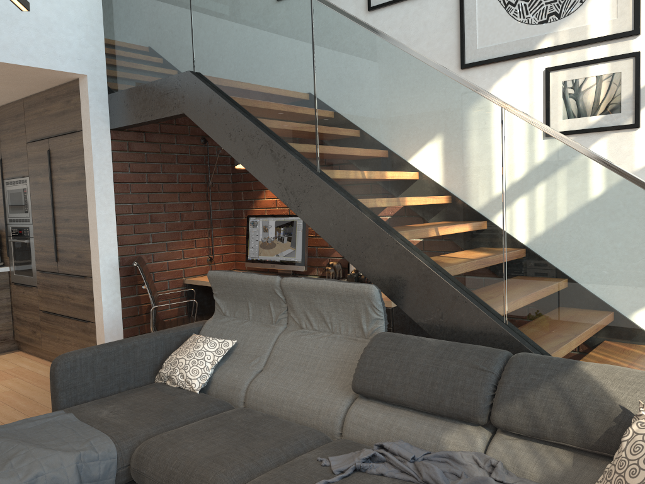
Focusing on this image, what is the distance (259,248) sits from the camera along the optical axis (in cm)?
487

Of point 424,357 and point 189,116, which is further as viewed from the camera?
point 189,116

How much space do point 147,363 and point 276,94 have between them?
1707 millimetres

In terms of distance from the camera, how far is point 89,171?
4309 mm

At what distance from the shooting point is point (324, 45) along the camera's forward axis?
2964 mm

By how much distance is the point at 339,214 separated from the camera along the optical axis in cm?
293

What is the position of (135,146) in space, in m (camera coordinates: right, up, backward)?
(-1.52, 0.77, -4.53)

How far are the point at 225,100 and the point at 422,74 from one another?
1.36 m

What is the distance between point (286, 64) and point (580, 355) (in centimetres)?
212

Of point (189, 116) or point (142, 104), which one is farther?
point (142, 104)

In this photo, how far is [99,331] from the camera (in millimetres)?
4408

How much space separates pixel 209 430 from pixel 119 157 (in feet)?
8.95

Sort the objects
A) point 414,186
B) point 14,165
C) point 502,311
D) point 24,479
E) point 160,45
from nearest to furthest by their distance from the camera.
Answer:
point 24,479 → point 502,311 → point 414,186 → point 160,45 → point 14,165

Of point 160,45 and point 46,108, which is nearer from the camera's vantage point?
point 160,45

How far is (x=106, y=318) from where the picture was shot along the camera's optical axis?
4.38 m

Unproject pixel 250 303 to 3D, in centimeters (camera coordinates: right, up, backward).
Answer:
(-43, -36, -329)

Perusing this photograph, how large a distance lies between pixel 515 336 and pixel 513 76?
184 centimetres

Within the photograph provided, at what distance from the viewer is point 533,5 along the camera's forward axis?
11.0 ft

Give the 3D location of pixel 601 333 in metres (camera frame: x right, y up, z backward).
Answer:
(1.09, -0.36, -2.18)

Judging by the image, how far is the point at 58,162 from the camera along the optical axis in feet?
15.2

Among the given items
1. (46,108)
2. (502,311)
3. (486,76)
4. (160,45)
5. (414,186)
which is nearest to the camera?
(502,311)

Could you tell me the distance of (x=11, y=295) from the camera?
5.53 m

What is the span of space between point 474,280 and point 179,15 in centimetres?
266
